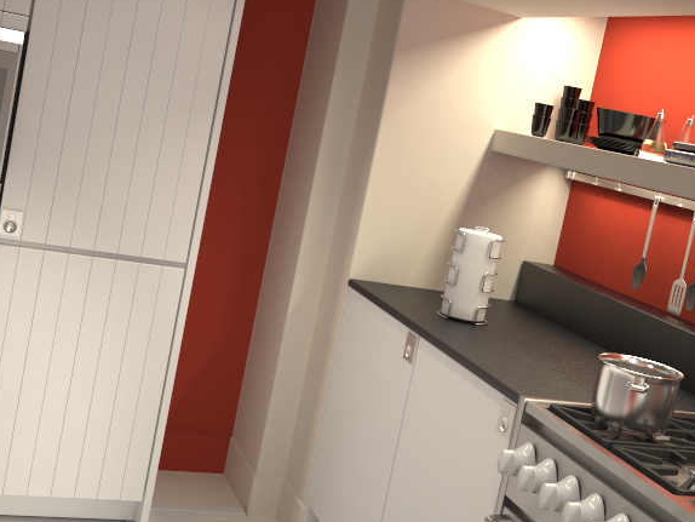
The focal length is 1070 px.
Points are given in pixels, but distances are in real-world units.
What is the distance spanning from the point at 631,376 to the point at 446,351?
0.74 metres

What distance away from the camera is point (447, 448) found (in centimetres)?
301

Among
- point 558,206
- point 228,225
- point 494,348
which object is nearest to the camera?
point 494,348

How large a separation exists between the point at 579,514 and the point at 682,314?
134 cm

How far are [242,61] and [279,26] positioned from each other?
0.68 ft

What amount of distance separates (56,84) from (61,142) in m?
0.18

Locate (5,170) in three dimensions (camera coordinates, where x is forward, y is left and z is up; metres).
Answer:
(3.66, 1.15, 0.31)

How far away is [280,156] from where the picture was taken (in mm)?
4466

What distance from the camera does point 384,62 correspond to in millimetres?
3872

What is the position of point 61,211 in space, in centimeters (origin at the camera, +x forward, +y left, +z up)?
(352, 92, 16)

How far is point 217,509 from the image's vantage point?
4.22 meters

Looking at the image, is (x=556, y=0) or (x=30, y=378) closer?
(x=556, y=0)

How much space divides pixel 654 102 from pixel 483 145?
648 mm

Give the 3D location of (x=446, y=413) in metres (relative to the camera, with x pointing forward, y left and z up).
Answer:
(3.05, -0.28, -0.43)

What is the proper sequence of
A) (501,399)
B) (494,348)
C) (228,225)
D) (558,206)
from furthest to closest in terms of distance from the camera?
(228,225)
(558,206)
(494,348)
(501,399)

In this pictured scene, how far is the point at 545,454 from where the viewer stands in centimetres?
250

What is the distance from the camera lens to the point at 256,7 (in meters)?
4.31

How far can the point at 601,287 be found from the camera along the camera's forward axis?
3.76 m

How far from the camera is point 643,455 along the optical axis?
2314 millimetres

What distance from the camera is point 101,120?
3.50 meters

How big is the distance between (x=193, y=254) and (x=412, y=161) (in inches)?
33.9

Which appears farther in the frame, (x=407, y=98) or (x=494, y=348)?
(x=407, y=98)
